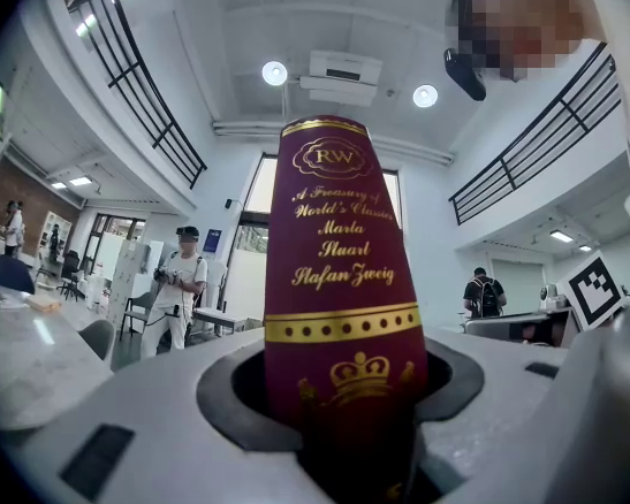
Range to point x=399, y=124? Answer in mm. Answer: Roughly 3492 mm.
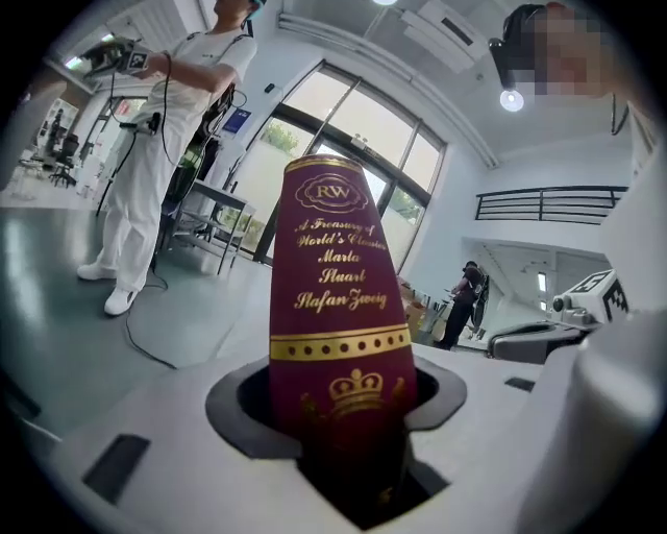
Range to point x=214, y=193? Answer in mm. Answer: Roughly 1192 mm.
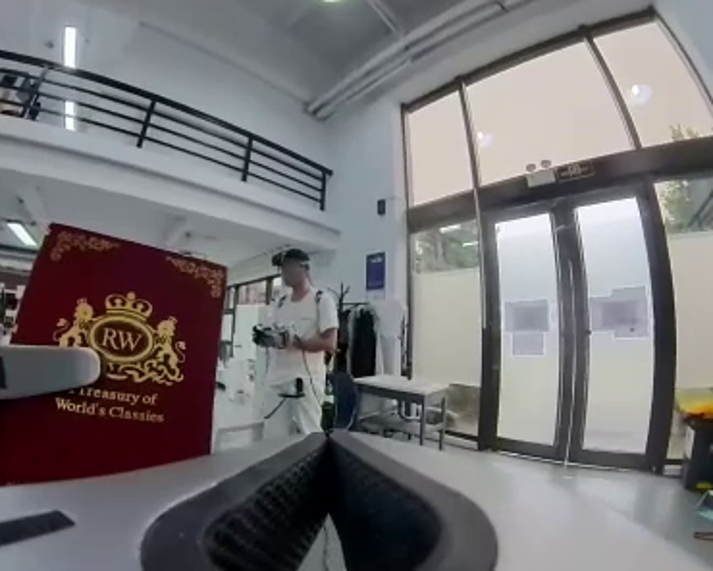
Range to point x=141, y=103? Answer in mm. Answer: Roughly 2442 mm.
